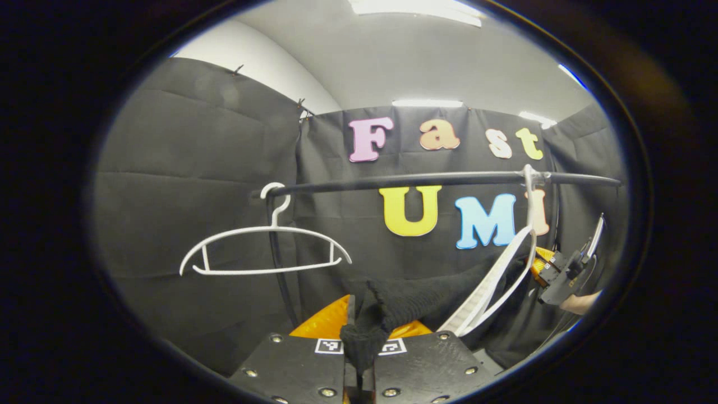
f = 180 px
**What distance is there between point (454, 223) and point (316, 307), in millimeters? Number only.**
1019

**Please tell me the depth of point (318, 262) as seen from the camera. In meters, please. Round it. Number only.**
0.97

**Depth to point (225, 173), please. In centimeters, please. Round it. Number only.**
65

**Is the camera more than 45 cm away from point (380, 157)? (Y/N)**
Y.

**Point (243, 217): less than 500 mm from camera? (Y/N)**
N.

